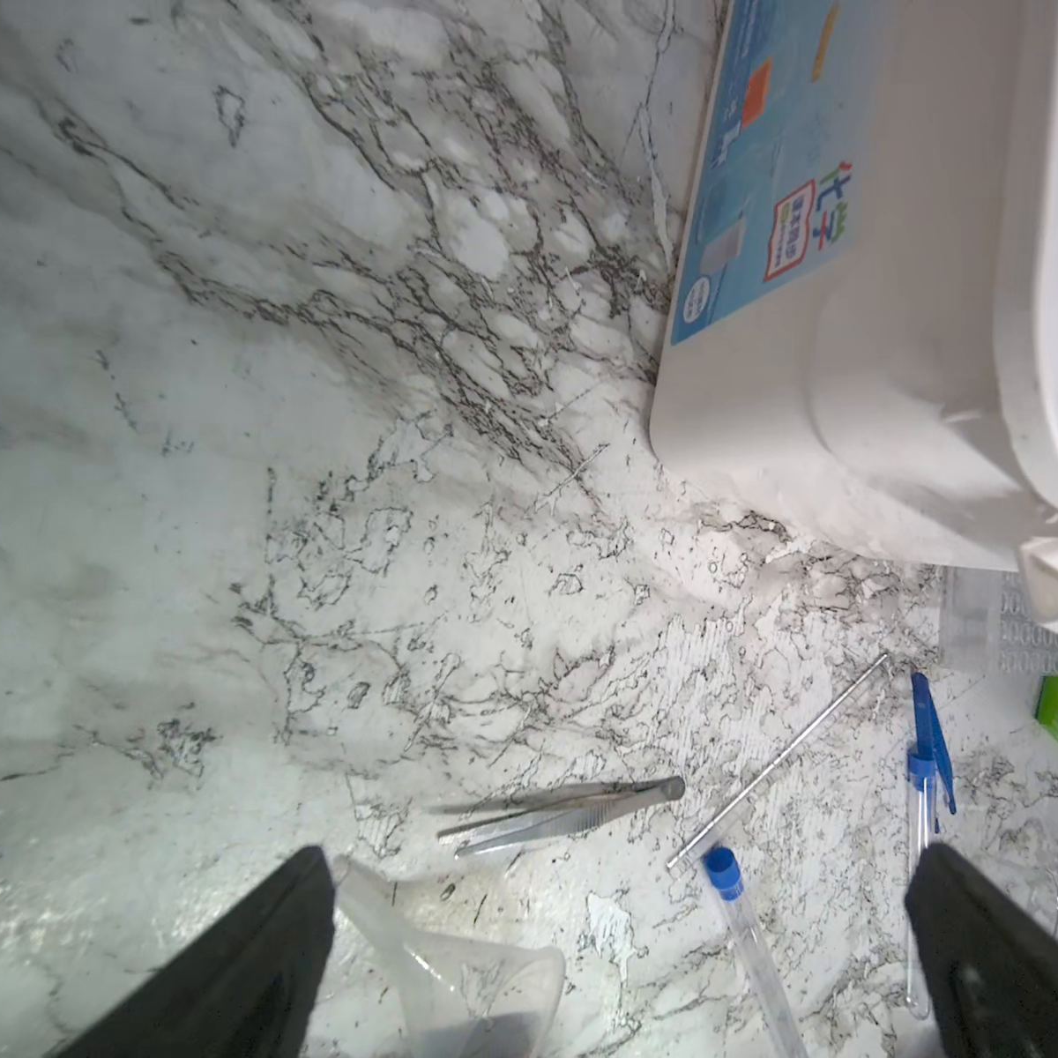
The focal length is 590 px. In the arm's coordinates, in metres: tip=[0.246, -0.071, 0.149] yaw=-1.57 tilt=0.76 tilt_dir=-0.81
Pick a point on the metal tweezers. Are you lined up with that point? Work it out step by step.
Metal tweezers: pixel (573, 813)
Spot straight below the gripper: (386, 705)
Gap right in the picture ≈ 0.073 m
Gap up in the picture ≈ -0.049 m
Picture right, in the arm's axes = (cos(yaw), sin(yaw)) = (cos(-1.57), sin(-1.57)) = (0.001, -1.000)
Picture up, in the arm's axes = (-sin(yaw), cos(yaw)) = (1.000, 0.001)
Move = gap right · picture right + gap up · picture up = 0.073 · (0.001, -1.000) + (-0.049) · (1.000, 0.001) = (-0.049, -0.073) m
New position = tip + move = (0.246, -0.071) + (-0.049, -0.073) = (0.197, -0.144) m
Distance to move = √((-0.049)² + (-0.073)²) = 0.088 m
Lined up (within 0.02 m)? 0.088 ≥ 0.02, so no
